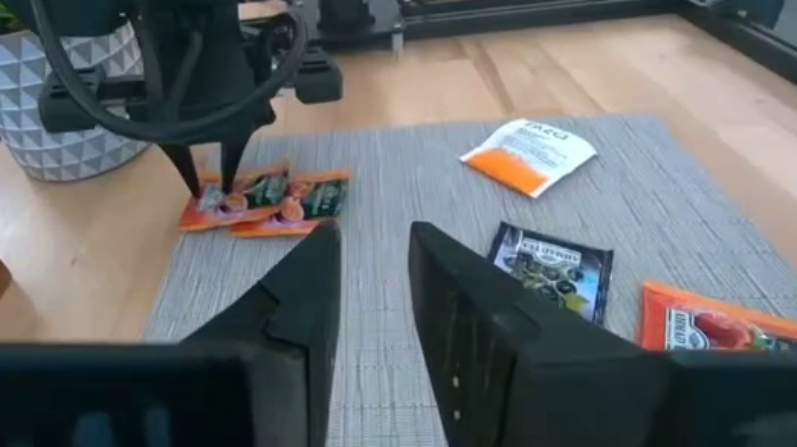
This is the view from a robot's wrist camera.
the plant pot at pixel (9, 93) left/right of gripper: left
tool tip to the plant pot at pixel (9, 93) along axis: 25.6 centimetres
end effector advance needed to reach the peach sachets at pixel (267, 197): 22.8 centimetres
